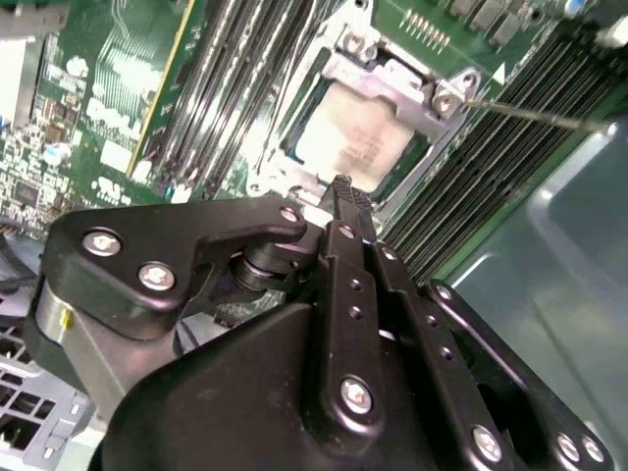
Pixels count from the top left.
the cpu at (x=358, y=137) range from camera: 17.3 centimetres
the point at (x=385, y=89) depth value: 15.8 centimetres
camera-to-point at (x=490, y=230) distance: 20.3 centimetres
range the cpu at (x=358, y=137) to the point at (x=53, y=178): 15.6 centimetres
